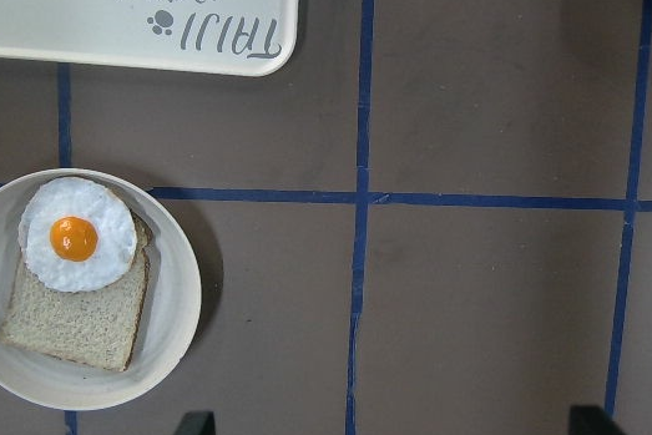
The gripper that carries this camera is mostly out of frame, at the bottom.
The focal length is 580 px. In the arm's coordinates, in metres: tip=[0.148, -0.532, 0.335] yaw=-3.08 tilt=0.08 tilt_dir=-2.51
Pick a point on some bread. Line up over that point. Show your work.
Bread: at (89, 327)
Spot straight below the gripper: (335, 252)
Offset right in the image ≈ -0.205 m
Offset up in the image ≈ -0.053 m
Image right, in the arm's axes = (cos(yaw), sin(yaw)) = (cos(-3.08), sin(-3.08)) = (-0.998, -0.062)
Image up, in the arm's axes = (-sin(yaw), cos(yaw)) = (0.062, -0.998)
Move = offset right * image right + offset up * image up = -0.205 * (-0.998, -0.062) + (-0.053) * (0.062, -0.998) = (0.201, 0.066) m
Goal = tip + move = (0.148, -0.532) + (0.201, 0.066) = (0.349, -0.466) m
Distance to move = sqrt(0.201^2 + 0.066^2) = 0.212 m
Lined up already (within 0.02 m)? 0.212 >= 0.02, so no
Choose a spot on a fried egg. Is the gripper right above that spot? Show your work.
Fried egg: at (77, 239)
Spot straight below the gripper: (335, 252)
Offset right in the image ≈ -0.201 m
Offset up in the image ≈ 0.021 m
Image right, in the arm's axes = (cos(yaw), sin(yaw)) = (cos(-3.08), sin(-3.08)) = (-0.998, -0.062)
Image up, in the arm's axes = (-sin(yaw), cos(yaw)) = (0.062, -0.998)
Move = offset right * image right + offset up * image up = -0.201 * (-0.998, -0.062) + 0.021 * (0.062, -0.998) = (0.202, -0.008) m
Goal = tip + move = (0.148, -0.532) + (0.202, -0.008) = (0.350, -0.540) m
Distance to move = sqrt(0.202^2 + (-0.008)^2) = 0.202 m
Lined up (within 0.02 m)? 0.202 >= 0.02, so no
